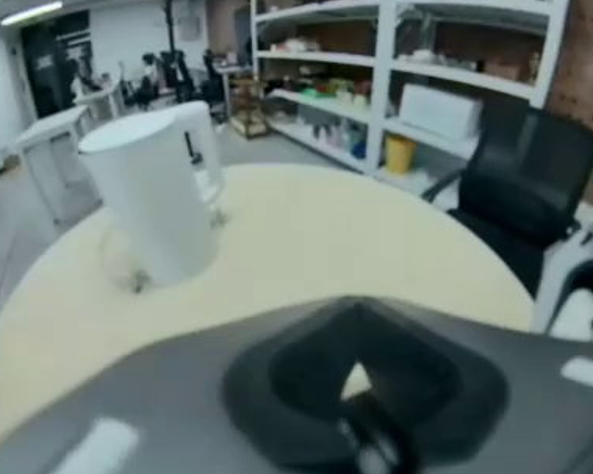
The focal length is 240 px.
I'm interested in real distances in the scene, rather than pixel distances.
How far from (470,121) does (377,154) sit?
26.68 inches

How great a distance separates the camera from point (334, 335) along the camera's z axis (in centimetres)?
9.9

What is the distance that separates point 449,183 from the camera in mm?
755

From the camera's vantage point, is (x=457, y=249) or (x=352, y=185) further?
(x=352, y=185)

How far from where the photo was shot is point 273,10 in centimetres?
188.8

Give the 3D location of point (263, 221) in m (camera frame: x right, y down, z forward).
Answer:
(-0.067, -0.031, 0.490)

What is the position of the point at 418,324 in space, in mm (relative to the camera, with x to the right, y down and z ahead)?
(42, 33, 78)

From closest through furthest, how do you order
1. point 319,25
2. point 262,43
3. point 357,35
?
point 357,35 < point 319,25 < point 262,43

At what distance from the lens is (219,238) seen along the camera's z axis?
464mm

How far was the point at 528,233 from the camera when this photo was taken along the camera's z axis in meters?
0.633

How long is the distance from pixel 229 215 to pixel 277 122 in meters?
2.326

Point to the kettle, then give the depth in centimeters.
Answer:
(158, 197), 30.6 centimeters

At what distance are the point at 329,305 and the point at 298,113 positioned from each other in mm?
2697

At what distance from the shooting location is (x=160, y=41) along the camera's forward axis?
3261 millimetres

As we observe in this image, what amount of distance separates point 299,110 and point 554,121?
2.344m

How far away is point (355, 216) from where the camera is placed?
1.565 feet

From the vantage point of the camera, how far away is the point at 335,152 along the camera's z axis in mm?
1885

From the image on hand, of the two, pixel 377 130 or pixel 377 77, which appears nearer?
pixel 377 77
